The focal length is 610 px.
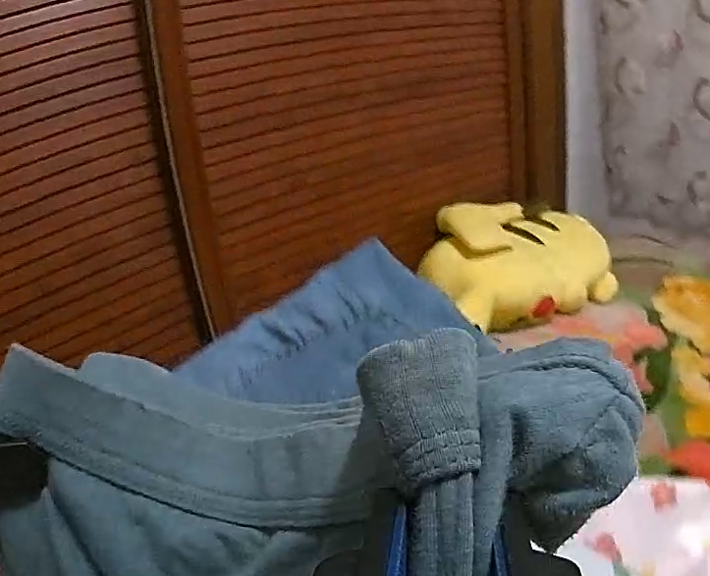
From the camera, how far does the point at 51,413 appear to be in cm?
16.7

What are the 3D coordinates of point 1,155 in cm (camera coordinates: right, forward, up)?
(-39.5, 61.8, 15.7)

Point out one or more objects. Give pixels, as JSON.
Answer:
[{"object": "pants", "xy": [176, 499]}]

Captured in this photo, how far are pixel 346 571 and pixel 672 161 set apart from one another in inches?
81.88

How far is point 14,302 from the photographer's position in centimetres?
66.9

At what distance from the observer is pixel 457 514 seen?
0.098 meters

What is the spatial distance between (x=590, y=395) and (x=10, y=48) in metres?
0.701

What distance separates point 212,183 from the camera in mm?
810

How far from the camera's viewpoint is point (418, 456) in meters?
0.104

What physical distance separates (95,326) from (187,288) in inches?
5.30

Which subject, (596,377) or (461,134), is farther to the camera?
(461,134)

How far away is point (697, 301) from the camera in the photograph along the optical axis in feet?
3.363

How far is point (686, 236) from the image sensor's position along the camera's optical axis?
6.169 ft

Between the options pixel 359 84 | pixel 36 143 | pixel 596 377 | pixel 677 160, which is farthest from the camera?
pixel 677 160

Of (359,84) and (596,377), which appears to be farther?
(359,84)

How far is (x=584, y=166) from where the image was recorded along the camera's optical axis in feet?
6.960

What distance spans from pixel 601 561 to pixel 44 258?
65.4 centimetres

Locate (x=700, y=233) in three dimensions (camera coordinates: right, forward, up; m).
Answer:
(1.102, 1.836, 0.205)
